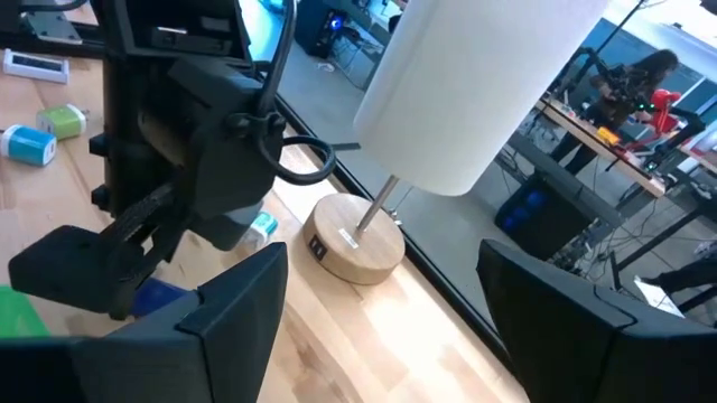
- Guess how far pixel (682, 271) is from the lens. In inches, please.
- 126.1 in from the camera.
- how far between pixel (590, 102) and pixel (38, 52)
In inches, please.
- I get 130.6 in.
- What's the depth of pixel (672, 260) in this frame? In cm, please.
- Roughly 350.7 cm from the viewpoint.
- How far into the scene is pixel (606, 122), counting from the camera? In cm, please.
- 274.6 cm or so.
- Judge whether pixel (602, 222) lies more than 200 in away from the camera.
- No.
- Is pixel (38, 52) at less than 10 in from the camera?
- No.
